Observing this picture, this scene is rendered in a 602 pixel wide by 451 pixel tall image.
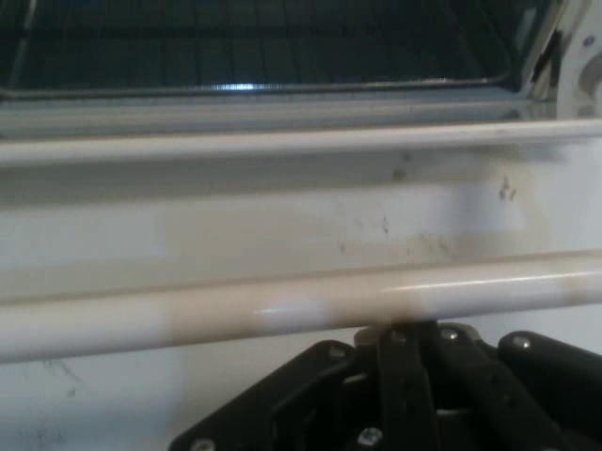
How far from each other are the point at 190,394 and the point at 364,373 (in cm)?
20.4

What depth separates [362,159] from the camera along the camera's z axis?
0.43 m

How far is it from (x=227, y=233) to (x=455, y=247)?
0.15 meters

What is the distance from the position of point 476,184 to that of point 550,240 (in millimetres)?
64

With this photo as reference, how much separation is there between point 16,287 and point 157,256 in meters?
0.08

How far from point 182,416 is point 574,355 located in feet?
0.75

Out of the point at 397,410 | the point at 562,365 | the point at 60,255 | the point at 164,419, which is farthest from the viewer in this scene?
the point at 60,255

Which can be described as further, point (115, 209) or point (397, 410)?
point (115, 209)

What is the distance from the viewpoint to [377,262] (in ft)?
1.23

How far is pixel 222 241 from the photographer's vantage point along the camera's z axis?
376 millimetres

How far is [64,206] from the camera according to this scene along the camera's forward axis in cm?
38.7

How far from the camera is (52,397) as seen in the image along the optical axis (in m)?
0.31

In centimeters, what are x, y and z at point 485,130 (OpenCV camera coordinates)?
(11.1, -5.8, 34.7)

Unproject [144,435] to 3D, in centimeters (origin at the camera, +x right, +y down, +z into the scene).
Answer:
(-8.2, 11.0, 29.8)

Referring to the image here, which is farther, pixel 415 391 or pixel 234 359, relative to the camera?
pixel 234 359

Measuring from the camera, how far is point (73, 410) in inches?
11.98

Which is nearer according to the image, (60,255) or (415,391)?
(415,391)

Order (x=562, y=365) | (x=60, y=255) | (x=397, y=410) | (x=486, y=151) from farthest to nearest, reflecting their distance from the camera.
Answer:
(x=486, y=151)
(x=60, y=255)
(x=562, y=365)
(x=397, y=410)

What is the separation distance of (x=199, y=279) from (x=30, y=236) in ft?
0.38

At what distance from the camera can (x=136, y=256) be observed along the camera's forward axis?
0.36 meters

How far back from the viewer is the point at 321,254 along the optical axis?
14.76 inches

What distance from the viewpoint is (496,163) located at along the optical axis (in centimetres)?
43.3

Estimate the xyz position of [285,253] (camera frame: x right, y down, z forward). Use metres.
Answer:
(-0.011, 0.019, 0.374)
